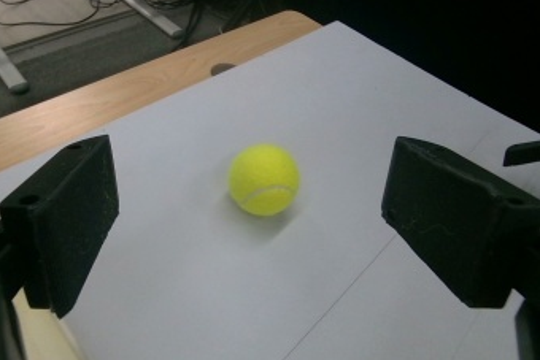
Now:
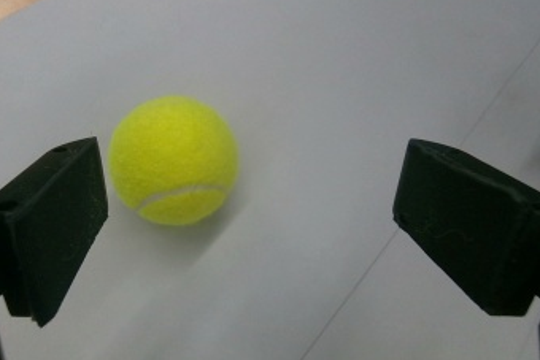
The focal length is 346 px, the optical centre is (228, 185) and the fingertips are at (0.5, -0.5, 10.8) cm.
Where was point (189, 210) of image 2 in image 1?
[273, 203]
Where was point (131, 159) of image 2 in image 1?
[247, 170]
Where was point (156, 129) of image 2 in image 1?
[262, 155]
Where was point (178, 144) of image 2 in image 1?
[273, 163]
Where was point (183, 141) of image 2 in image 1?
[276, 162]
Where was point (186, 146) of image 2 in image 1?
[278, 165]
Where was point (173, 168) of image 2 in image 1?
[271, 175]
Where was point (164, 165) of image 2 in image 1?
[266, 173]
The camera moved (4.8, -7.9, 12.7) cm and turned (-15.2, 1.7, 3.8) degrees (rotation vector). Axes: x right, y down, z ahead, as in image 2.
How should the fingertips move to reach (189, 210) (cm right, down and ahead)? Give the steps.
Match in image 1: (273, 203)
Lens distortion: small
Without the rotation = (273, 203) rotated by (15.2, -1.7, -3.8) degrees = (261, 107)
Parallax in y = 107 - 210 = -103 px
Pixels from centre = 107 - 185 = -78 px
Depth = (focal length * move down - pixels from centre * move ahead) / parallax = (346 * (-7.9) - (-78) * 12.7) / (-103) = (-2733.4 - (-990.6)) / (-103) = -1742.8 / (-103) = 16.9 cm
Right of the camera = (x - centre x) * depth / focal length = (189 - 228) * 16.9 / 346 = -1.9 cm
Down from the camera = (y - centre y) * depth / focal length = (210 - 185) * 16.9 / 346 = 1.2 cm
From the fingertips = (right, down, depth) - fingertips = (-1.9, 1.2, 16.9) - (0.5, -0.5, 10.8) = (-2.4, 1.7, 6.1) cm
Between the fingers? no
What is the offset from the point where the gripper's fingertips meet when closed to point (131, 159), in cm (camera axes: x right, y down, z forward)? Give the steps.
Match in image 1: (247, 170)
Lens distortion: small
Without the rotation = (247, 170) rotated by (15.2, -1.7, -3.8) degrees = (233, 74)
Parallax in x = 233 - 131 = 102 px
Pixels from centre = 233 - 228 = 5 px
Depth = (focal length * move right - pixels from centre * move ahead) / parallax = (346 * 4.8 - 5 * 12.7) / 102 = (1660.8 - 63.5) / 102 = 1597.3 / 102 = 15.7 cm
Right of the camera = (x - centre x) * depth / focal length = (131 - 228) * 15.7 / 346 = -4.4 cm
Down from the camera = (y - centre y) * depth / focal length = (159 - 185) * 15.7 / 346 = -1.2 cm
From the fingertips = (right, down, depth) - fingertips = (-4.4, -1.2, 15.7) - (0.5, -0.5, 10.8) = (-4.9, -0.7, 4.9) cm
Between the fingers? no
